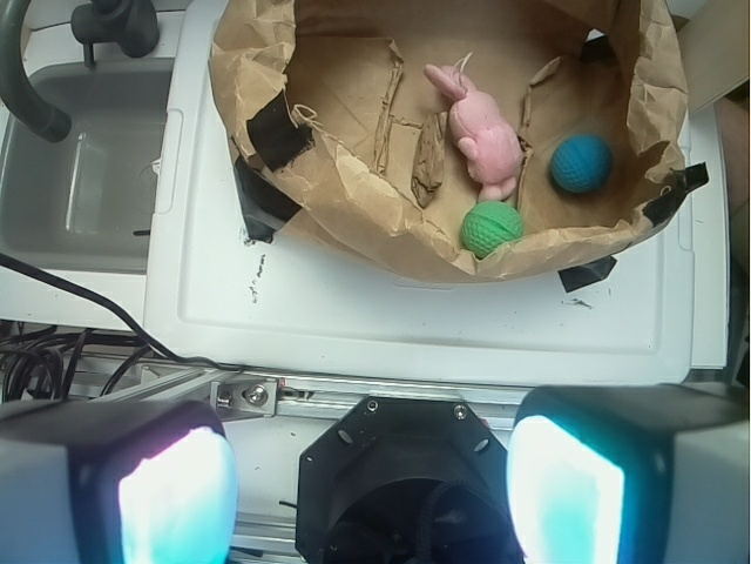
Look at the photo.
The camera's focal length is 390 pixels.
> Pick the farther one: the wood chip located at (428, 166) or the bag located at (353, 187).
wood chip
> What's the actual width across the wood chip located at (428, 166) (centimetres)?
2
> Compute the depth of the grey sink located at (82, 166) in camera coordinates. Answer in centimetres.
36
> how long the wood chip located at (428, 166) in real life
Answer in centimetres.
7
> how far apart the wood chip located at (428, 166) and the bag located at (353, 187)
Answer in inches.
5
